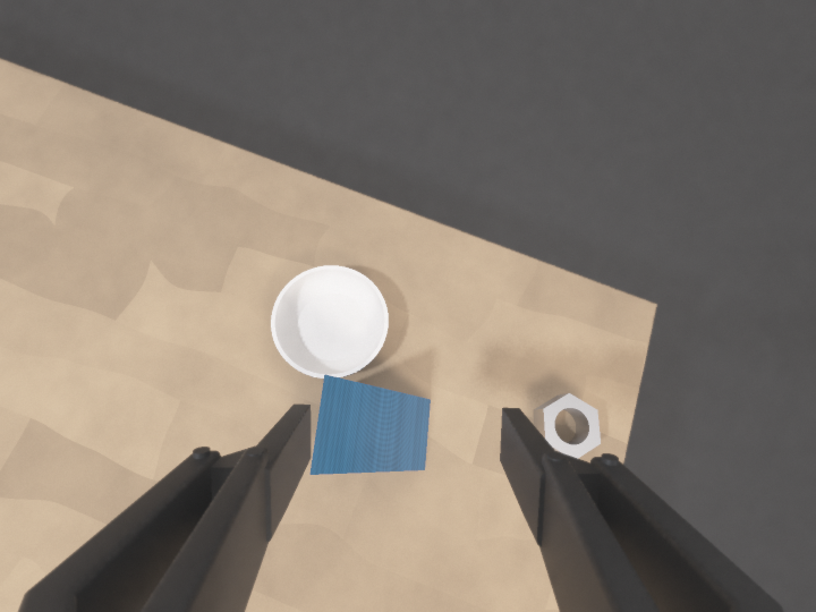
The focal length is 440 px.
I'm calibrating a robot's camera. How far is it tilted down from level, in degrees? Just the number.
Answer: 74
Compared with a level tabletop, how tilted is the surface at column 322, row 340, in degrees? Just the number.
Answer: 0
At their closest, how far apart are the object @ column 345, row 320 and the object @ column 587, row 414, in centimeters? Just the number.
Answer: 11.8
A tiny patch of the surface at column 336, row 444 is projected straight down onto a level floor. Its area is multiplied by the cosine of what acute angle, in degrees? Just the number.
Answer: 54
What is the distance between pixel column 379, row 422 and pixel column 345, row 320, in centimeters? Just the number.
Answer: 9.1
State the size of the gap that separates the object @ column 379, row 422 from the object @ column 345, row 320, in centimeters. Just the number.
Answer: 0.6
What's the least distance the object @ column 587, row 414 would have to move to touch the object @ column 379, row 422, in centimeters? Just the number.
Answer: 7.5
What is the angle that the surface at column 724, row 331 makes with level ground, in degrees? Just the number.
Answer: 0
